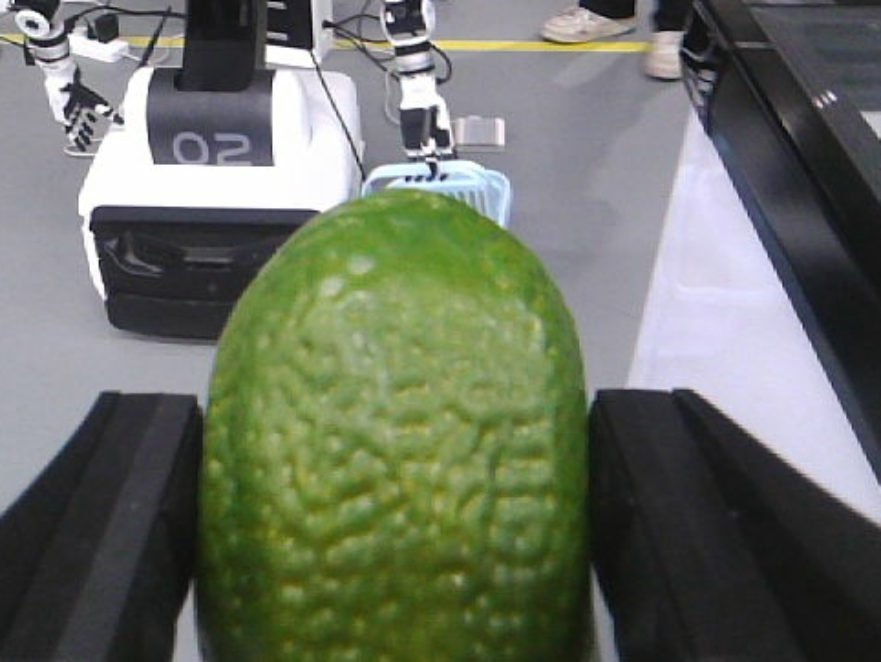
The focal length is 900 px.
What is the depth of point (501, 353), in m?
0.108
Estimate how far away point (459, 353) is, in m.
0.106
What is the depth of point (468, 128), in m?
2.188
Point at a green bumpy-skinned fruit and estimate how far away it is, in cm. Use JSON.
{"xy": [393, 527], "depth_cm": 9.8}
